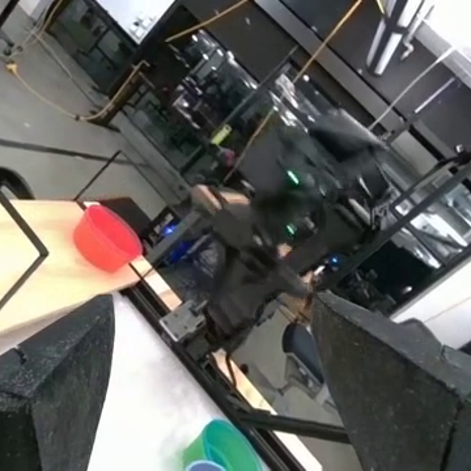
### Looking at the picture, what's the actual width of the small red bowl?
10.7 cm.

